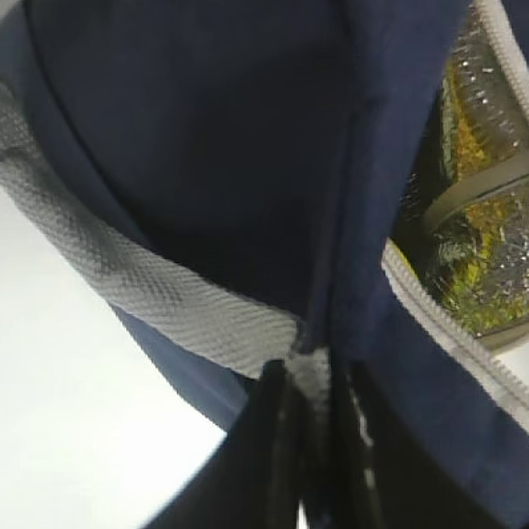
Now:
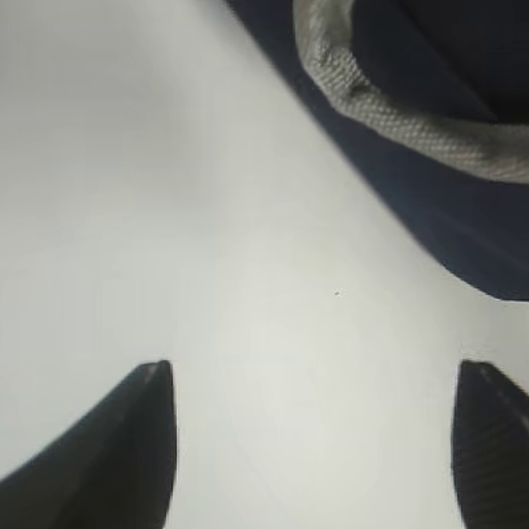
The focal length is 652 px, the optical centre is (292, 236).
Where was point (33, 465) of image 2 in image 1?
on the gripper
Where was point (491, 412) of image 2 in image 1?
on the gripper
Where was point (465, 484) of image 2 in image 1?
on the gripper
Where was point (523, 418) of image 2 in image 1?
on the gripper
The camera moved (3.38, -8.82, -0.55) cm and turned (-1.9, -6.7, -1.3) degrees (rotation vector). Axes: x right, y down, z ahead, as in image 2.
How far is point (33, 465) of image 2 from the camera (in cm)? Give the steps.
Same point in image 1: it moves with the camera, so can't triangulate
Depth by eye ≈ 8.3 cm
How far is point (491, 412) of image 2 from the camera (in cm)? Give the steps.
Same point in image 1: it moves with the camera, so can't triangulate
Depth by eye ≈ 9.9 cm
